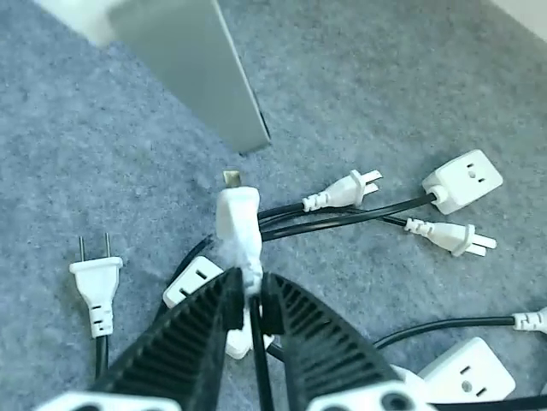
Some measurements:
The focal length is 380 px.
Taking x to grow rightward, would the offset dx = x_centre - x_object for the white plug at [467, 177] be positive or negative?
negative
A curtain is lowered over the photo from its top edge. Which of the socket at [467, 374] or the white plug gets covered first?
the white plug
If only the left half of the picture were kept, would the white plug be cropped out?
yes
